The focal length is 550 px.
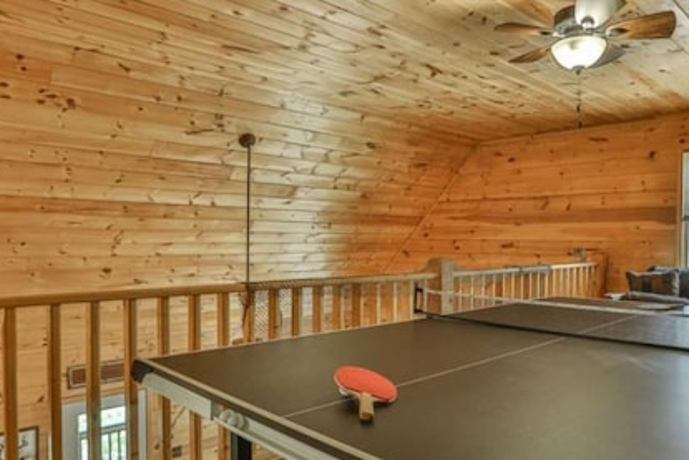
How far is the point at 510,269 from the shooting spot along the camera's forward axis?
421cm

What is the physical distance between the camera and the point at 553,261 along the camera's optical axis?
5760 millimetres

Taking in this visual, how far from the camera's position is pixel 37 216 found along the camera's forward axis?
4173 mm

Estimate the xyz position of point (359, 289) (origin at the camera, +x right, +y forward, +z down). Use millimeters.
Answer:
(94, 3182, 352)

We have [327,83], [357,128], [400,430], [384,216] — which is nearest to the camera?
[400,430]

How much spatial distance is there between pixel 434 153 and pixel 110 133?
334 centimetres

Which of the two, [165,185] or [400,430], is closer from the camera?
[400,430]

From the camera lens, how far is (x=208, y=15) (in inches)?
119

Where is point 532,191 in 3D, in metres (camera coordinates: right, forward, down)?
(2.10, 5.96, -0.43)

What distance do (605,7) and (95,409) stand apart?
275cm

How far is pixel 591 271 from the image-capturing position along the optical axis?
5.22 meters

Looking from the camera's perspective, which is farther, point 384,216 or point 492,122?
point 384,216

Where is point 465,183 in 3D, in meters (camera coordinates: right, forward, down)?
(1.49, 6.59, -0.56)

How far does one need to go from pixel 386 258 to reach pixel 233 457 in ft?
18.1

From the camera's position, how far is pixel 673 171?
488cm

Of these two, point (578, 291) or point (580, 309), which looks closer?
point (580, 309)

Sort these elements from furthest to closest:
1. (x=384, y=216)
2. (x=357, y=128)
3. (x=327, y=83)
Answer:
(x=384, y=216), (x=357, y=128), (x=327, y=83)

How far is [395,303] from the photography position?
3.45m

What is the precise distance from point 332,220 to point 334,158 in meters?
0.92

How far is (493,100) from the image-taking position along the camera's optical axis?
4648 mm

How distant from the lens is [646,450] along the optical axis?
2.95ft

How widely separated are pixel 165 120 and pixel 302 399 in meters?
3.21

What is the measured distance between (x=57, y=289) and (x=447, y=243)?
4.19 m
